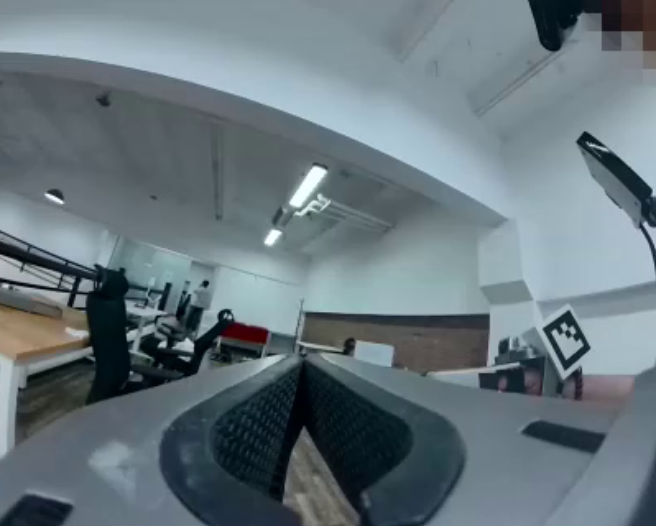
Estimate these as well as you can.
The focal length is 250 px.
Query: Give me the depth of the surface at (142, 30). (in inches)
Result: 35.1 inches
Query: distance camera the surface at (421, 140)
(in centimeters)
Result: 158.5 centimeters
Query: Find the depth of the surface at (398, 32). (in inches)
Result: 61.2 inches
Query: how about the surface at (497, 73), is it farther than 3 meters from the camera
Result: No
